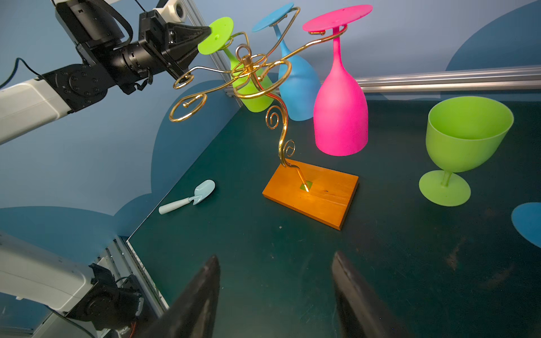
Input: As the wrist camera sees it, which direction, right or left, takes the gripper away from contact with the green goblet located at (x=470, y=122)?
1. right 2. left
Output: 2. left
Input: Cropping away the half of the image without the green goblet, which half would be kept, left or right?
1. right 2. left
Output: 1. right
